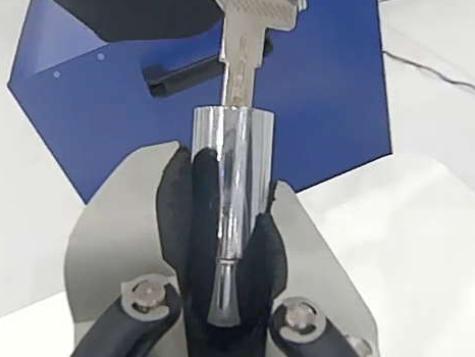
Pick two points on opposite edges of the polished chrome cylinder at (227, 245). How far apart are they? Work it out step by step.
Actual span ≈ 4.8 cm
Edge pixels: (224, 326), (234, 108)
Span in the image = √((234 - 224)² + (326 - 108)²) = 218 px
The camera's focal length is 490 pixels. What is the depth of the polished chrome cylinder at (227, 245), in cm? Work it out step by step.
Depth = focal length · actual span / span in the image = 490 · 4.8 / 218 = 10.8 cm
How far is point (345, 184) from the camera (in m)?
0.567
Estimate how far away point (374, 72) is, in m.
0.590
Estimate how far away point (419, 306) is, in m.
0.426
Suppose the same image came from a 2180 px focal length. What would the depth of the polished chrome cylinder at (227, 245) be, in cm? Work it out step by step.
Depth = focal length · actual span / span in the image = 2180 · 4.8 / 218 = 48.0 cm
